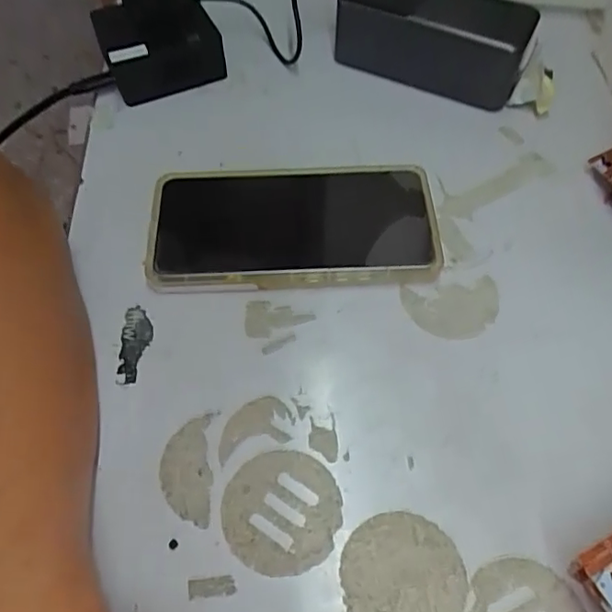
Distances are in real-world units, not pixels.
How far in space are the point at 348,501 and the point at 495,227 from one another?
0.189 metres

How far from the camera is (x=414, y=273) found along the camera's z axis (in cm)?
31.8

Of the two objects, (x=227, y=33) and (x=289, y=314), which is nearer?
(x=289, y=314)

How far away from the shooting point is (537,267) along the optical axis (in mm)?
330

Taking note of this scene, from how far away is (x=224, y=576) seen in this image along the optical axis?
0.806 ft

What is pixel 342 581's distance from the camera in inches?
9.63

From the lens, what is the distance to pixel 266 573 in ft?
0.811

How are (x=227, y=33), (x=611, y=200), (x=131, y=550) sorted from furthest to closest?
1. (x=227, y=33)
2. (x=611, y=200)
3. (x=131, y=550)

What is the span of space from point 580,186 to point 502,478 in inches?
8.16

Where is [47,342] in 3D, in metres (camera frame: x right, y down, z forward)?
(-0.117, 0.016, 0.255)

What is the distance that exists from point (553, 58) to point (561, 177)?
105 mm

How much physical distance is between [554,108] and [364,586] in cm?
33.6

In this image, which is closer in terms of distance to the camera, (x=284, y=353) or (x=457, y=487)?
(x=457, y=487)

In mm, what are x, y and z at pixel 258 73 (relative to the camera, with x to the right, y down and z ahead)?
(-36, -179, 435)

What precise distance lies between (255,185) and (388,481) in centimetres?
19.7

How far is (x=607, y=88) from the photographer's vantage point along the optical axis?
16.57 inches

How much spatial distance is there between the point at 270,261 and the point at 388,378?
0.296 ft

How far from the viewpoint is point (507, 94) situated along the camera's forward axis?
0.407 m

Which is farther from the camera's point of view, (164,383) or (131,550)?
(164,383)

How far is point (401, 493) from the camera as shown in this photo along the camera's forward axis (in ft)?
0.865

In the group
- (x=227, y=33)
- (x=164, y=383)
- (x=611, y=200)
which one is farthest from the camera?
(x=227, y=33)

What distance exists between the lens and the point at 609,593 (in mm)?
209

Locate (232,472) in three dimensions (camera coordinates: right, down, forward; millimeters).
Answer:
(-35, 79, 268)
